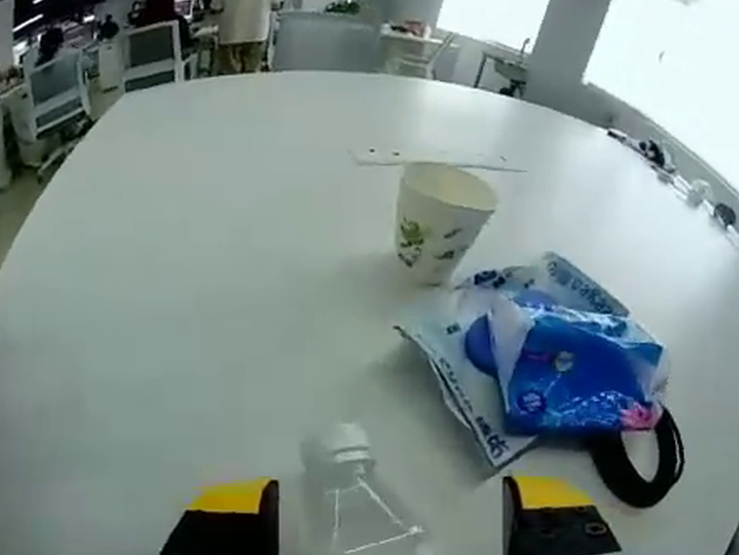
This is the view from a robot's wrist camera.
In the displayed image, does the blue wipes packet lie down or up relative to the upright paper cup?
down

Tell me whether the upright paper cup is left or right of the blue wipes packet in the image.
left

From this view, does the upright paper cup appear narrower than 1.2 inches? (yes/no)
No.

